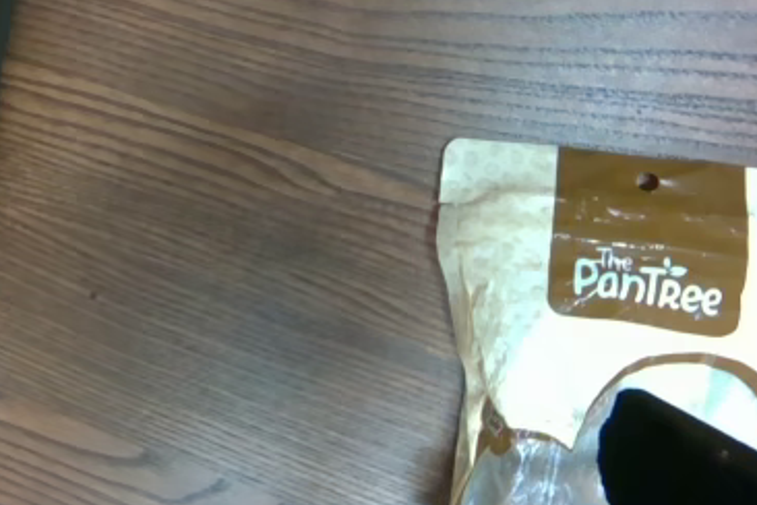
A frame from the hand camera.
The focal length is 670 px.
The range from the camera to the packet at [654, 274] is 0.246 meters.
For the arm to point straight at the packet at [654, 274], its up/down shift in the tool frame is 0.067 meters down.
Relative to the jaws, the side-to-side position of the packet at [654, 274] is 0.139 meters to the right.
